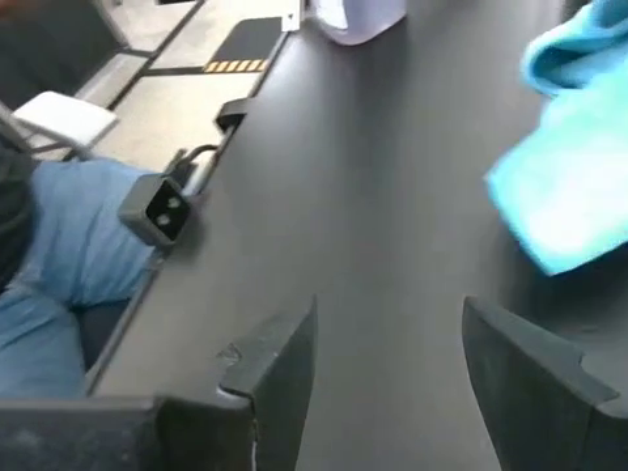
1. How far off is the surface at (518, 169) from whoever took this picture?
roughly 20.9 cm
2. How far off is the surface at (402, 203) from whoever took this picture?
roughly 32.1 cm
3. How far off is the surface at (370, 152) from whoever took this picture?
roughly 36.3 cm
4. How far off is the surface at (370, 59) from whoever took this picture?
roughly 44.3 cm
